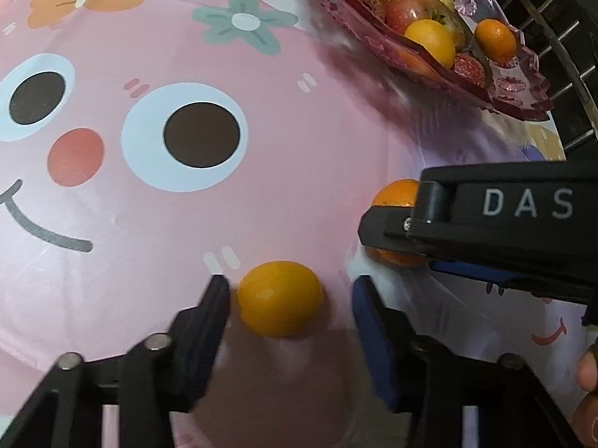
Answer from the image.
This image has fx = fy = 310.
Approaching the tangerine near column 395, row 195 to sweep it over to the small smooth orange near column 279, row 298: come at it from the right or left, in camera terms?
right
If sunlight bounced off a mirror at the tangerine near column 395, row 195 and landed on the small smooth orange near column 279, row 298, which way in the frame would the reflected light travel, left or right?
left
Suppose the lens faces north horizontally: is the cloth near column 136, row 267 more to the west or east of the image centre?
west
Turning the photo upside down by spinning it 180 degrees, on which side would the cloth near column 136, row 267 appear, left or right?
right
